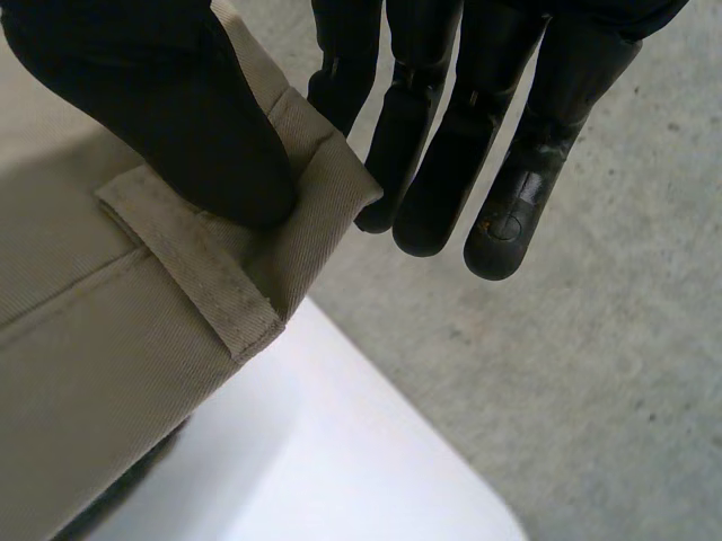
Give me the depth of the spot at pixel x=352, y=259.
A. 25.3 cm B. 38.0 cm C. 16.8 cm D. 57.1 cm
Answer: D
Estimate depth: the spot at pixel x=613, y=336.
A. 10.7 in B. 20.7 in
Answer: B
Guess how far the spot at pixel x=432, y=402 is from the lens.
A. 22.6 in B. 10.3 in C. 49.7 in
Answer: A
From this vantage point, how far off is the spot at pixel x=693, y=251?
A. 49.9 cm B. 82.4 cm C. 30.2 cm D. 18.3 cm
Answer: A
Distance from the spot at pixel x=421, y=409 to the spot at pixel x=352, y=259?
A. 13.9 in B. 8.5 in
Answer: B
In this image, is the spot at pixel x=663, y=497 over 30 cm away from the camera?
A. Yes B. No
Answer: A
